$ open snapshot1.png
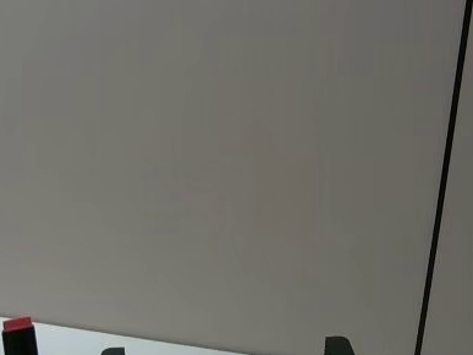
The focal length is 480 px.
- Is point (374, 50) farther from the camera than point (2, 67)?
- nope
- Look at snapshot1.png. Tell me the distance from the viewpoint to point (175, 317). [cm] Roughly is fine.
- 43 centimeters
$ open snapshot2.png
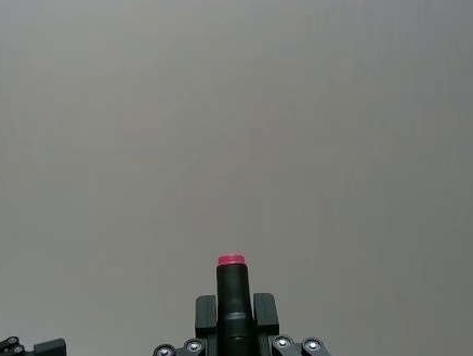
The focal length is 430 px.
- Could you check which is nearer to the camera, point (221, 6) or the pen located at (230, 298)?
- the pen located at (230, 298)
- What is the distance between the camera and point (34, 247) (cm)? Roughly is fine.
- 50 centimeters
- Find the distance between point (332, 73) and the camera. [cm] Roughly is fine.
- 32 centimeters
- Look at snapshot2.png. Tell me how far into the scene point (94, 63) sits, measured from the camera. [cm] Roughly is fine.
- 43 centimeters
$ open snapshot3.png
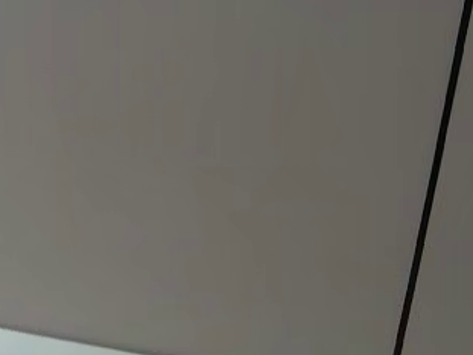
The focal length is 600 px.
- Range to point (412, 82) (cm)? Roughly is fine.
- 33 centimeters
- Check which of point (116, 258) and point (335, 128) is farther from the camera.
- point (116, 258)
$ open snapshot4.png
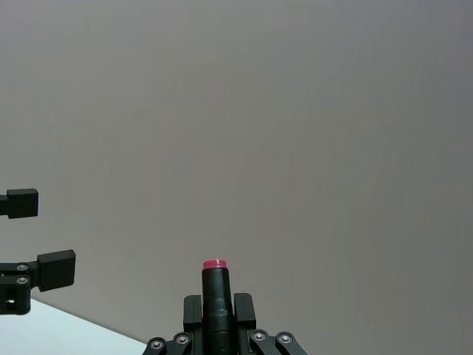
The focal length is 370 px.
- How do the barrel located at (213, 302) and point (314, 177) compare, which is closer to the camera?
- the barrel located at (213, 302)
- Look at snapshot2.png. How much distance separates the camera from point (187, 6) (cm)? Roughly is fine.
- 38 centimeters
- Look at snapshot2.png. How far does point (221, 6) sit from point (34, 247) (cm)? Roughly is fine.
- 35 centimeters
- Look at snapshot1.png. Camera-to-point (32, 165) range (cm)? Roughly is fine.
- 42 centimeters
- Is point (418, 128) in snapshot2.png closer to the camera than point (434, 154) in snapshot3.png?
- yep
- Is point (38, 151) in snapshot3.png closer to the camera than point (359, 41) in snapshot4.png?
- nope
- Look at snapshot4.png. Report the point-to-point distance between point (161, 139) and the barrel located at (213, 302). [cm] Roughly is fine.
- 26 centimeters
